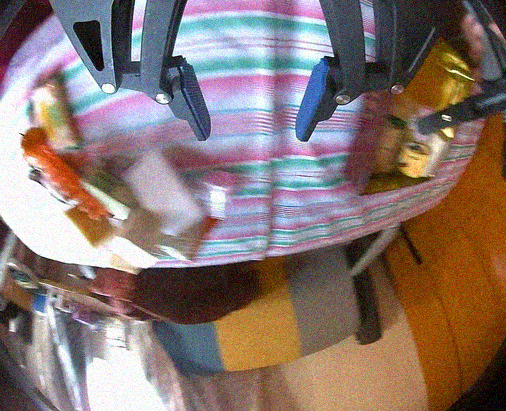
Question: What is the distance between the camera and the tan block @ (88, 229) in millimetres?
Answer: About 200 millimeters.

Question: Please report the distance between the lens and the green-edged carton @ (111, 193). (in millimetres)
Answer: About 193 millimeters.

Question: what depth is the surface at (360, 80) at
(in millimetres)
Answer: About 60 millimeters.

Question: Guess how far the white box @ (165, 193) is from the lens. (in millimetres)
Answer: About 215 millimeters.

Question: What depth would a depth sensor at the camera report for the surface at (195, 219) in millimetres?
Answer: About 231 millimeters.

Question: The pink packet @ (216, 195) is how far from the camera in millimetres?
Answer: About 238 millimeters.

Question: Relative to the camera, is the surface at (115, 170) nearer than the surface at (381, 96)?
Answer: No.

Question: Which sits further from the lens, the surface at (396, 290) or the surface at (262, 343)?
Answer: The surface at (396, 290).

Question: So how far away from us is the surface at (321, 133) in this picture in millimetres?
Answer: About 235 millimeters.

